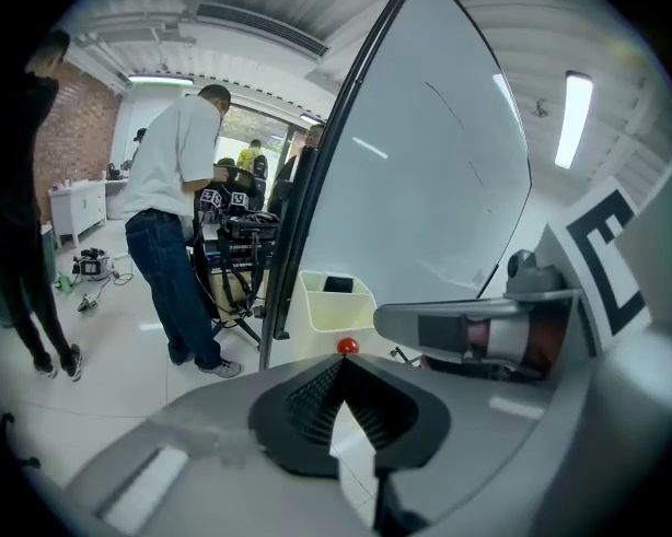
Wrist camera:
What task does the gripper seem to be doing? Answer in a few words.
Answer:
Picking up a small red ball
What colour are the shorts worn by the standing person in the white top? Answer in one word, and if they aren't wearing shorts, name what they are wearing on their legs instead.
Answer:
Jeans
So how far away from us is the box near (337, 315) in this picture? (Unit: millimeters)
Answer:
277 mm
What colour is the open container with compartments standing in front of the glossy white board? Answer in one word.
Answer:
Cream
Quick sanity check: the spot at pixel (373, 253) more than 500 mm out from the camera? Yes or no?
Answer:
no
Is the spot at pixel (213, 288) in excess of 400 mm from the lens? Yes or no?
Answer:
yes
